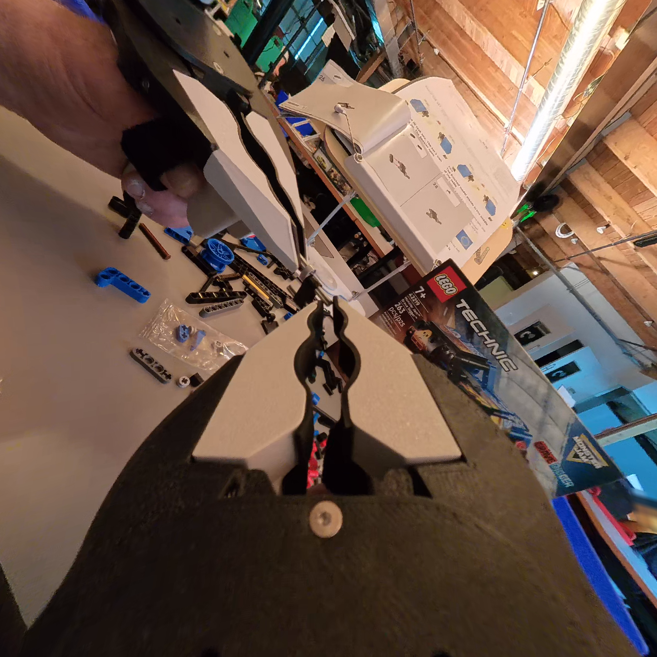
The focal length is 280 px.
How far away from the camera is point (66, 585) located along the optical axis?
0.148 ft

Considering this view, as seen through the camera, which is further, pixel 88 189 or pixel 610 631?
pixel 88 189

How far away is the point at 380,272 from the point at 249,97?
4.815 ft

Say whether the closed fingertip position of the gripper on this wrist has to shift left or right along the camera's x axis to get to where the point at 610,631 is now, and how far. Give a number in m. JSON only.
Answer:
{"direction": "right", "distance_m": 0.041}

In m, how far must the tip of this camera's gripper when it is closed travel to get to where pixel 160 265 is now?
0.180

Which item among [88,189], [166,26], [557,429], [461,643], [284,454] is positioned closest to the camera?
[461,643]

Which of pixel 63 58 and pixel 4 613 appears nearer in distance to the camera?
pixel 4 613

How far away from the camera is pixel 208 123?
12.9cm

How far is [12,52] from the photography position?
139 millimetres

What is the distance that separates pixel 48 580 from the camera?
10.8 centimetres

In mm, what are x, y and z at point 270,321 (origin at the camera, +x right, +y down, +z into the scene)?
(-66, -8, 311)

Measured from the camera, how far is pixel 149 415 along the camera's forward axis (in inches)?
6.63

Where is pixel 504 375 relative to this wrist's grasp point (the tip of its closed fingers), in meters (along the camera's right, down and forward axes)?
(0.183, 0.063, 0.134)

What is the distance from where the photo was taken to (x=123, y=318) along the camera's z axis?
192mm

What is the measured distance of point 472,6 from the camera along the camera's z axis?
147.30 inches

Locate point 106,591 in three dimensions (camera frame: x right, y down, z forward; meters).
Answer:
(-0.033, 0.039, 0.041)

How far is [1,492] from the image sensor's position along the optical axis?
4.39 inches

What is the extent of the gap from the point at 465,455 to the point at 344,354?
2.15 inches

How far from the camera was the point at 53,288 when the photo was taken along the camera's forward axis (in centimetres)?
16.9

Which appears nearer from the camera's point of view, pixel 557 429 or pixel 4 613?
pixel 4 613

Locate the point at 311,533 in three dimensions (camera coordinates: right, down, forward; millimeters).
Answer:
(-3, 36, 48)

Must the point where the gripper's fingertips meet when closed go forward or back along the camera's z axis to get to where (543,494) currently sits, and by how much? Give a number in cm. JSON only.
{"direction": "back", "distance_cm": 9.5}

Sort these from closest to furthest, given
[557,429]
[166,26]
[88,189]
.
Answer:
[166,26] < [88,189] < [557,429]

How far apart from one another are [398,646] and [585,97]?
4594 mm

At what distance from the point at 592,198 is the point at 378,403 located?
635.0 centimetres

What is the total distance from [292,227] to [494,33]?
5.705m

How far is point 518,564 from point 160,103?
0.617 feet
